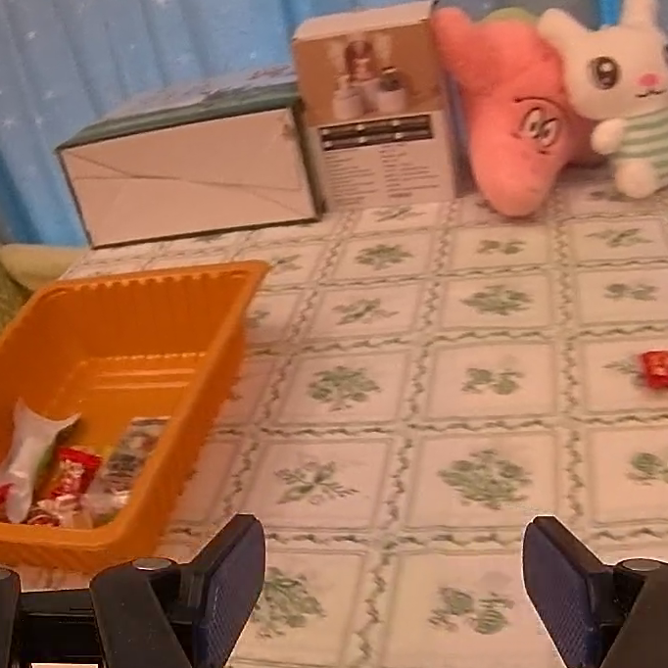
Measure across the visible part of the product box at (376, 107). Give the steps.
Actual size ≈ 13.8 cm
Edge pixels: (304, 119), (447, 97)
Size in the image = √((447 - 304)² + (119 - 97)²) = 145 px
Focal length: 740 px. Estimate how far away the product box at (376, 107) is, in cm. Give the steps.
Depth = focal length · actual size / size in the image = 740 · 13.8 / 145 = 70.4 cm
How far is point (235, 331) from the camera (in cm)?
47.2
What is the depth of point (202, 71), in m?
1.029
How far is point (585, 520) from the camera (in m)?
0.370
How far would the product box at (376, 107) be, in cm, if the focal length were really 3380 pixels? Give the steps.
Depth = focal length · actual size / size in the image = 3380 · 13.8 / 145 = 321.7 cm
